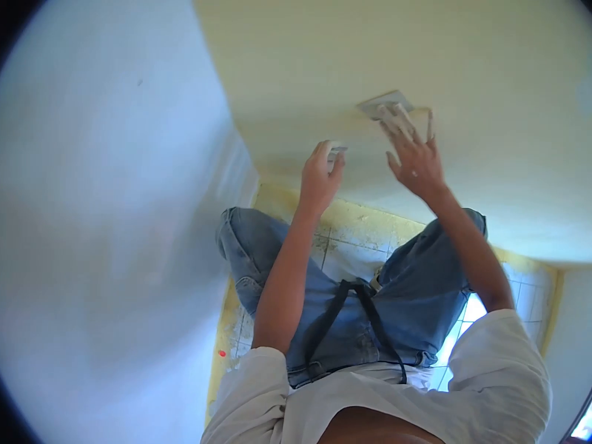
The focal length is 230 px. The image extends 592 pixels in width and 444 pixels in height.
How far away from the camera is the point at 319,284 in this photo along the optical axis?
0.47 m

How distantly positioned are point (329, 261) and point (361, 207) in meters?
0.30

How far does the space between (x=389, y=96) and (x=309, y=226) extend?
0.29 m

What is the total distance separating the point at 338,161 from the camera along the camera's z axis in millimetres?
420

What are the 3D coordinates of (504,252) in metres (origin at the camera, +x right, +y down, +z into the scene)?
(1.375, 0.205, 1.020)

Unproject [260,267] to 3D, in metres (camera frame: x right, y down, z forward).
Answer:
(-0.069, 0.087, 0.431)

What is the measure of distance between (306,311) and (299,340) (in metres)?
0.06

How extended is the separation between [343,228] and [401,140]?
27.36 inches

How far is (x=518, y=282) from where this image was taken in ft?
3.26

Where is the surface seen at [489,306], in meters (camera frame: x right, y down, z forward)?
(0.368, 0.163, 0.292)

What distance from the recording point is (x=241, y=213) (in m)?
0.47

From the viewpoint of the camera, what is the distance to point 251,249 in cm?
43.5

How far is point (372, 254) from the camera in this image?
101.2 centimetres

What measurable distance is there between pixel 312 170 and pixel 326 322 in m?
0.30

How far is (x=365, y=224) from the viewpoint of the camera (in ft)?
3.42

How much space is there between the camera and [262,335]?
0.36 m

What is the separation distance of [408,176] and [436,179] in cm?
5.6

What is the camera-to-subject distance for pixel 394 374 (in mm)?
356
